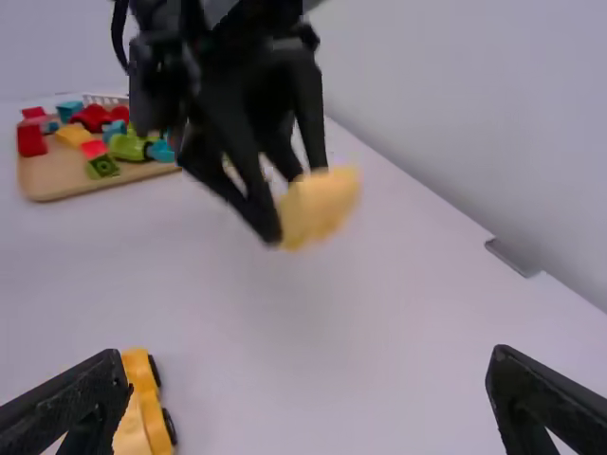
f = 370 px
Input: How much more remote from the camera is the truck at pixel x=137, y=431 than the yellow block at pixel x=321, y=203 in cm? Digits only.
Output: 7.0
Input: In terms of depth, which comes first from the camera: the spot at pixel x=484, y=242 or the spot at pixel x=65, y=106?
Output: spot at pixel x=484, y=242
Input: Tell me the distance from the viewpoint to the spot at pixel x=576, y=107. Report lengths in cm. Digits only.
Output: 37.3
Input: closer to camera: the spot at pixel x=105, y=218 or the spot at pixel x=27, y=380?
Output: spot at pixel x=27, y=380
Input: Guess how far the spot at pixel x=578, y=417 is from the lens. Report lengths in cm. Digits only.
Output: 6.4
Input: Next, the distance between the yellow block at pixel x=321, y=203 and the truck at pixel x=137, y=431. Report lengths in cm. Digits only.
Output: 19.3
